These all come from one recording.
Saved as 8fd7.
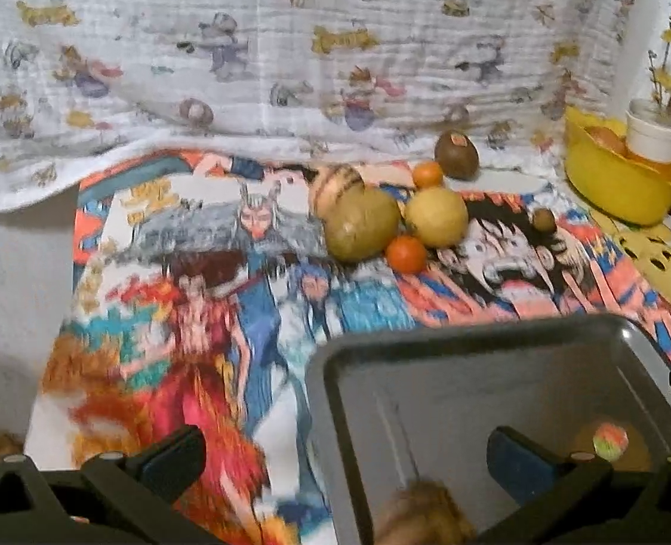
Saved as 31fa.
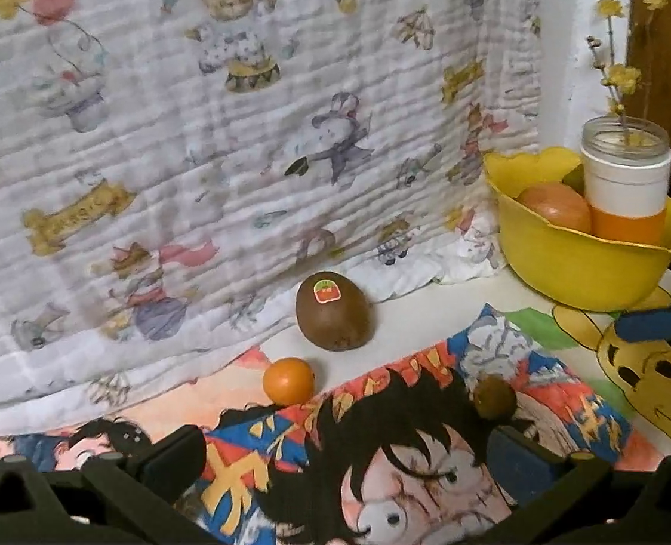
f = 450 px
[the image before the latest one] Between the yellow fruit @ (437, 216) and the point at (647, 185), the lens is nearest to the yellow fruit @ (437, 216).
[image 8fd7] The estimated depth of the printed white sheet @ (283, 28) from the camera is 40.3 centimetres.
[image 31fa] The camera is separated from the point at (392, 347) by 34.6 centimetres.
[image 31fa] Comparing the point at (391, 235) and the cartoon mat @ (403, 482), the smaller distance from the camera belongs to the cartoon mat @ (403, 482).
